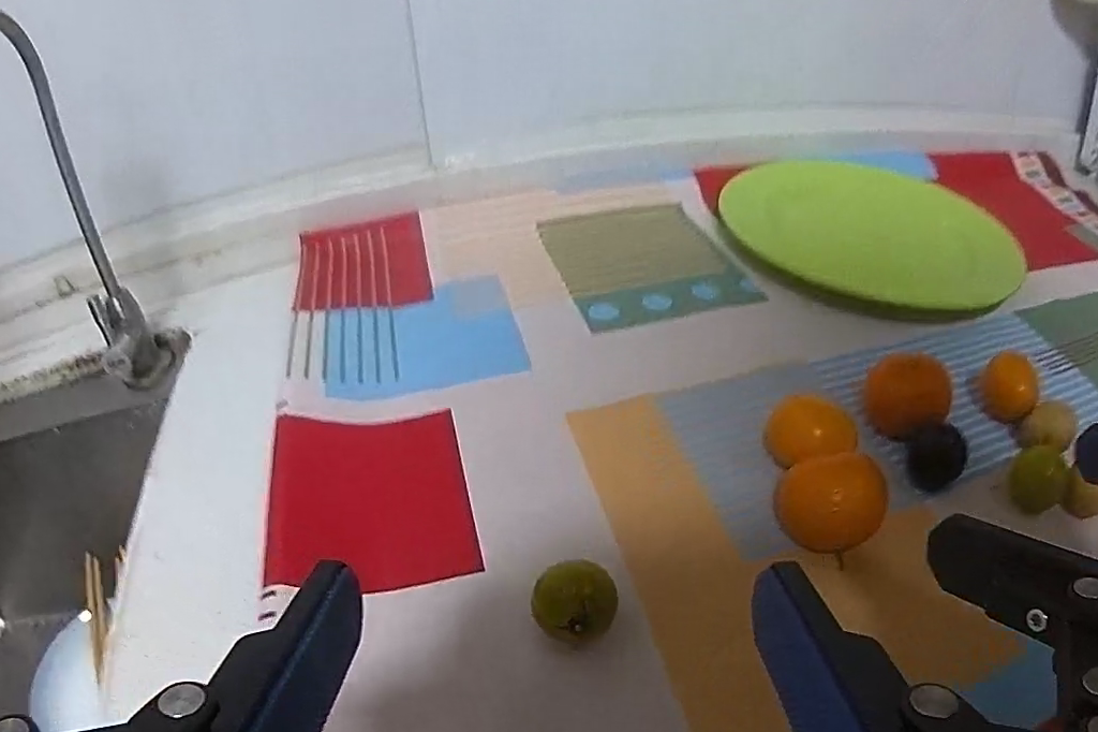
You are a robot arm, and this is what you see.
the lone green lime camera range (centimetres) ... 19.5
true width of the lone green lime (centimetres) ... 2.7
